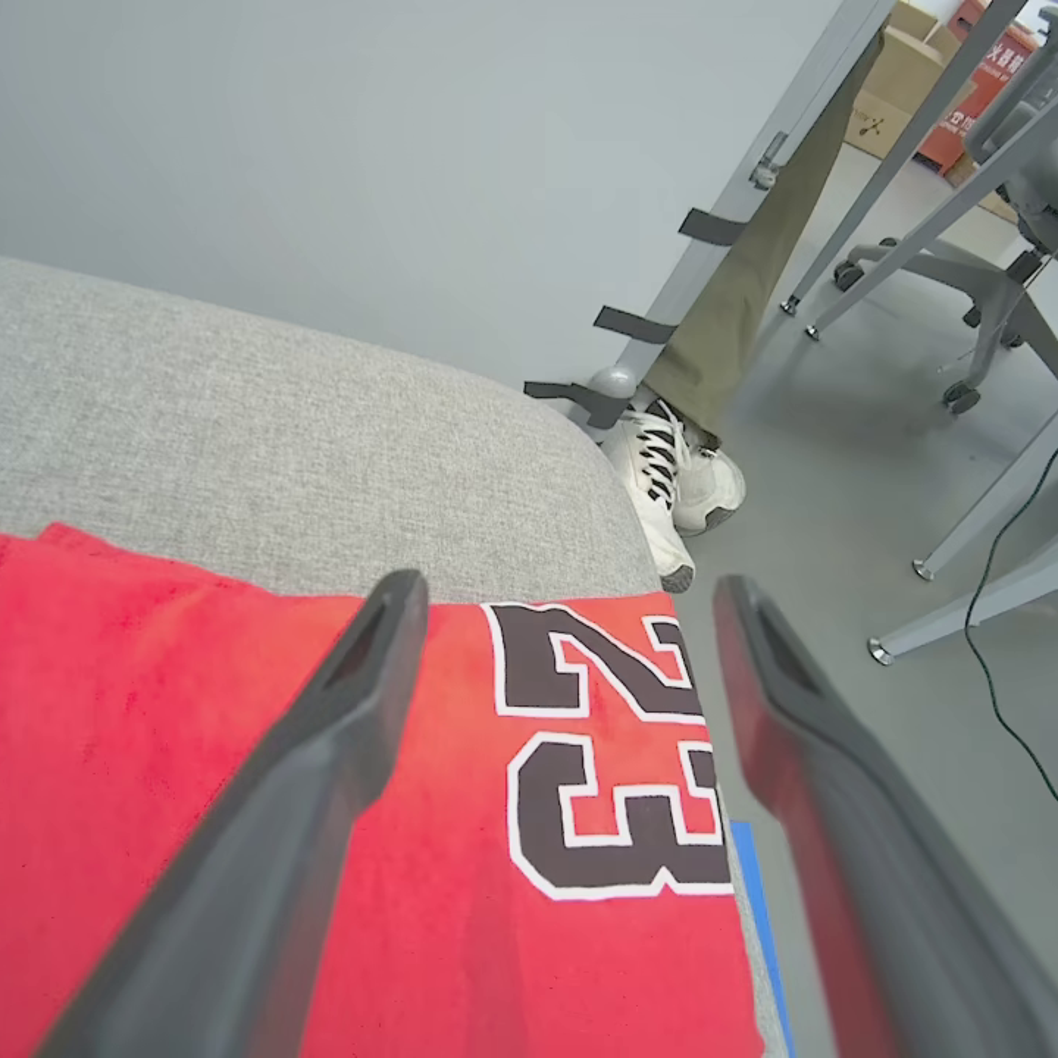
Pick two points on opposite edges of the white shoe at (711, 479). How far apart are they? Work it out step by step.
Actual size ≈ 9.4 cm
Edges: (706, 529), (715, 450)
Apparent size = sqrt((715 - 706)^2 + (529 - 450)^2) = 80 px
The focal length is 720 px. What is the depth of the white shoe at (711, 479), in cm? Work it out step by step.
Distance from the camera = focal length * actual size / apparent size = 720 * 9.4 / 80 = 84.6 cm
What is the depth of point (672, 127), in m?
0.45
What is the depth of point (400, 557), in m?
0.27
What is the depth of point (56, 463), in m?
0.23
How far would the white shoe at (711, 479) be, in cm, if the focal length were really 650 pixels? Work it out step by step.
Distance from the camera = focal length * actual size / apparent size = 650 * 9.4 / 80 = 76.4 cm
